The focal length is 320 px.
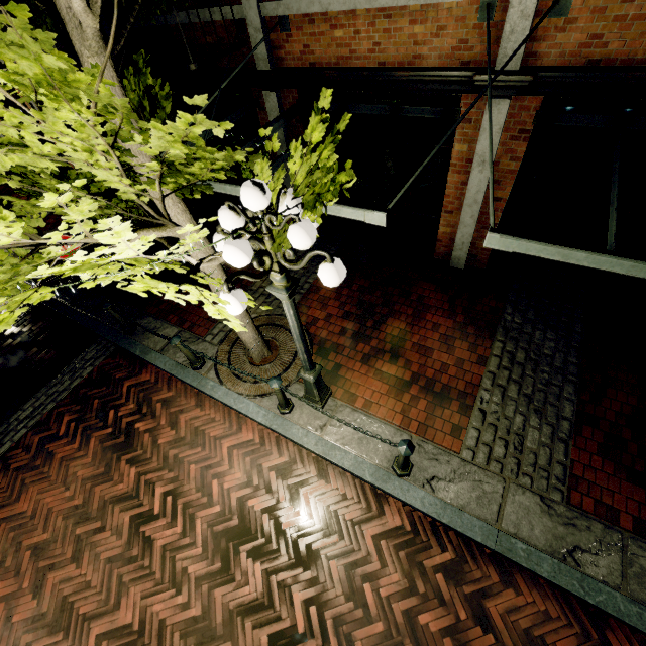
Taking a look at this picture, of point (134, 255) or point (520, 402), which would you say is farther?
point (520, 402)

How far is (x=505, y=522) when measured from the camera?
398 cm

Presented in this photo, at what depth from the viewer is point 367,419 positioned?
5012 mm

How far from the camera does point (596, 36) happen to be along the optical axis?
3.77 metres

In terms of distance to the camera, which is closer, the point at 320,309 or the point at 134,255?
the point at 134,255

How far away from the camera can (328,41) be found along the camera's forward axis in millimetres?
5137

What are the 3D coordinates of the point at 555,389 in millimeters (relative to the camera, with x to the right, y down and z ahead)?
(3554, 1010, 4934)

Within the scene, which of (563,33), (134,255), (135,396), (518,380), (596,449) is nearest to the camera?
(134,255)

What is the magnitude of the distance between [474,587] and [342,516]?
1.68 meters

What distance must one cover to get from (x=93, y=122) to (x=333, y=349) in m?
4.55

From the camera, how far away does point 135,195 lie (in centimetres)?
305

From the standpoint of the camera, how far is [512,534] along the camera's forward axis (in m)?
3.89

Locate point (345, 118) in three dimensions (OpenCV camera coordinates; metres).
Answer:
(0.18, -1.64, 2.58)

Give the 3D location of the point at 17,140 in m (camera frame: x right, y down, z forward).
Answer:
(-2.12, -1.26, 2.24)

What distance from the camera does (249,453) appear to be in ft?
16.6

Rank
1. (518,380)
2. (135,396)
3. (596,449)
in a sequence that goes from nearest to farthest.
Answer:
1. (596,449)
2. (518,380)
3. (135,396)

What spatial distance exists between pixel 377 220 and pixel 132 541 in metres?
5.36

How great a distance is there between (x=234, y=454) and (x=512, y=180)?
20.6 ft

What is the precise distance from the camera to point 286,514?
4.46m

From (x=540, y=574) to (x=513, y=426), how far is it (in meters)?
1.72

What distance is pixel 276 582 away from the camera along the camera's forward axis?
13.1 feet

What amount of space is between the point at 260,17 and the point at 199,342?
5.67m

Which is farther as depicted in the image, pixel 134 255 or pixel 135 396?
pixel 135 396
